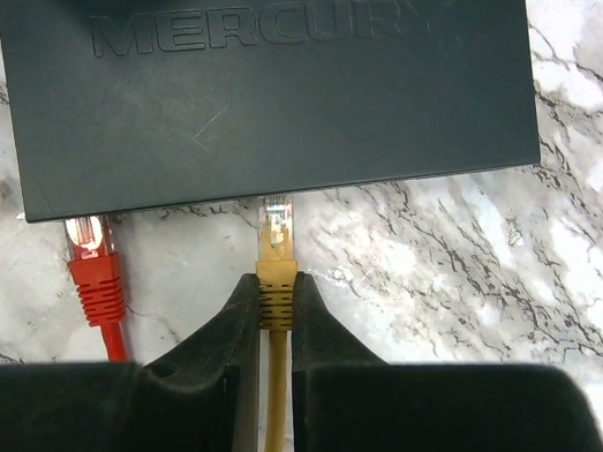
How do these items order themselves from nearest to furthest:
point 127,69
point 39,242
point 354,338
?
point 354,338 < point 127,69 < point 39,242

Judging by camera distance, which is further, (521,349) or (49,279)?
(521,349)

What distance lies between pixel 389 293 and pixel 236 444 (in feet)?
0.312

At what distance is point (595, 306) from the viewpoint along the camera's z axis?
17.9 cm

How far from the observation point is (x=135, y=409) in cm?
4.3

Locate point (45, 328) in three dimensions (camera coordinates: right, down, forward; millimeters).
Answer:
(-86, 34, 150)

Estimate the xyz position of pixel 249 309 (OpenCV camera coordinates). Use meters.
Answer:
(-0.013, 0.021, 0.111)

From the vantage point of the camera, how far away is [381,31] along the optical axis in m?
0.138

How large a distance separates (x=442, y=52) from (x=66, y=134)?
0.377 feet

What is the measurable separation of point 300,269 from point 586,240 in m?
0.114

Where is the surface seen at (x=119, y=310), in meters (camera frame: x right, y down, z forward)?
(-0.058, 0.027, 0.143)

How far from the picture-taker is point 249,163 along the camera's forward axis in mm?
134

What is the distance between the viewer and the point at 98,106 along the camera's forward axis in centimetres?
12.8

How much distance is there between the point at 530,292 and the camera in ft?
0.573

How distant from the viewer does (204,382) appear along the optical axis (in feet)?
0.214

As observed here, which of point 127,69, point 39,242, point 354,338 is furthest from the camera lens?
point 39,242

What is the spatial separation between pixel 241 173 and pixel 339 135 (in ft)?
0.104

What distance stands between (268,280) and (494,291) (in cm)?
9.0

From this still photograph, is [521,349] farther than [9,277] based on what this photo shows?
Yes

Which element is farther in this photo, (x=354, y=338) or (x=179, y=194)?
(x=179, y=194)

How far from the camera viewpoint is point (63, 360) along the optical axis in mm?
151

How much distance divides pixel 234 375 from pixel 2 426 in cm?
5.2

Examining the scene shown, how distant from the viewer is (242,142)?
0.133m
